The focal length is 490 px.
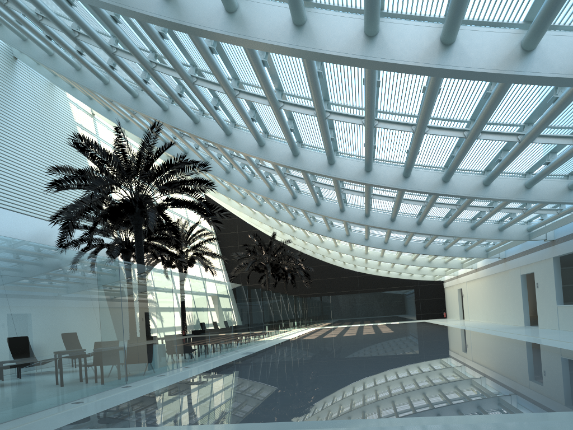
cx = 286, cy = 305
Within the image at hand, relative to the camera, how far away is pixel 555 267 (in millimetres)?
17570

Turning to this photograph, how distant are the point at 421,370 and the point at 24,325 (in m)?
7.00

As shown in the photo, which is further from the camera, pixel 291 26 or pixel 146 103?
pixel 146 103

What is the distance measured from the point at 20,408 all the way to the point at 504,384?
7.13 m

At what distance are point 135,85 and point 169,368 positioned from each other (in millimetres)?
7966

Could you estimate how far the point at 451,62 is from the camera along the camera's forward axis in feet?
19.9

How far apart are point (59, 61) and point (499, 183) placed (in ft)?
40.5

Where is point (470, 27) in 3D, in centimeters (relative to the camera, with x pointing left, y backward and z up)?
(-228, -604, 345)

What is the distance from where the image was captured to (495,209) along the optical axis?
14.4 metres

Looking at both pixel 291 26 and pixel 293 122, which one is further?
pixel 293 122

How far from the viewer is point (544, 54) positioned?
5.90 metres

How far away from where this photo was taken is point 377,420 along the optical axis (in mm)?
5505

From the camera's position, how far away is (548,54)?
19.3 ft

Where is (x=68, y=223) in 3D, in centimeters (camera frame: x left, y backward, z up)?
(590, -1321, 222)

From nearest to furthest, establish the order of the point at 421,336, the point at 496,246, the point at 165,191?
1. the point at 165,191
2. the point at 421,336
3. the point at 496,246

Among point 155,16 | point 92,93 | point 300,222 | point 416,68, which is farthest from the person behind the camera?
point 300,222

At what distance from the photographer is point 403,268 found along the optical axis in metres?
35.9

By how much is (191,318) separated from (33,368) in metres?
7.04

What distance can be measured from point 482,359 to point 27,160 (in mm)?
18413

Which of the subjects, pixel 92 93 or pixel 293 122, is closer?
pixel 293 122

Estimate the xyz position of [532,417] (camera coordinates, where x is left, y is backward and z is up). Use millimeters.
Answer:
(-2557, -5062, -1163)

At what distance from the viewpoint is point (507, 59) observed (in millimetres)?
5968

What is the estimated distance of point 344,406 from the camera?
6448 mm
